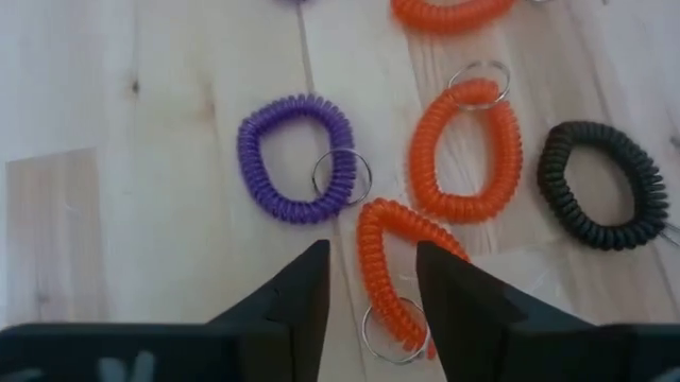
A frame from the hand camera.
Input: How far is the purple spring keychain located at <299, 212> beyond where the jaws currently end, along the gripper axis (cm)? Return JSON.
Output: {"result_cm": 2.4}
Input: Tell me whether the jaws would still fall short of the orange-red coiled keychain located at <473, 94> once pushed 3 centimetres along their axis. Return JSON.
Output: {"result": true}
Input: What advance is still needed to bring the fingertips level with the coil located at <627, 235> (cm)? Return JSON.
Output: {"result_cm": 2.1}
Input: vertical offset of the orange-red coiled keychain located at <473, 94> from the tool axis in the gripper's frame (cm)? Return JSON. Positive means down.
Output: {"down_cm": -4.3}
